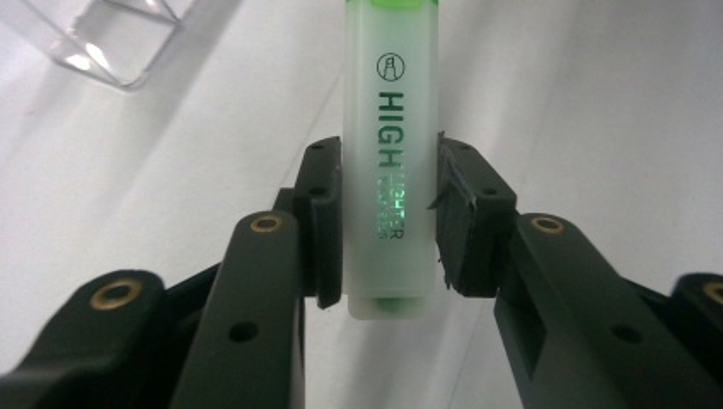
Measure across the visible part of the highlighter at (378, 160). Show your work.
Actual span ~ 2.2 cm
Opposite edges: (341, 160), (435, 160)
Span in the image = 435 - 341 = 94 px
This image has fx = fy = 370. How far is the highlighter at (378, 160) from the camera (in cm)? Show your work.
Depth = focal length * actual span / span in the image = 370 * 2.2 / 94 = 8.7 cm
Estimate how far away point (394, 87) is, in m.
0.084
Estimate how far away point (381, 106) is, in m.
0.083
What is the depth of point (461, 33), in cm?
17.4
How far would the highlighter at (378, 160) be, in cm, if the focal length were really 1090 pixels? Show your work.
Depth = focal length * actual span / span in the image = 1090 * 2.2 / 94 = 25.5 cm
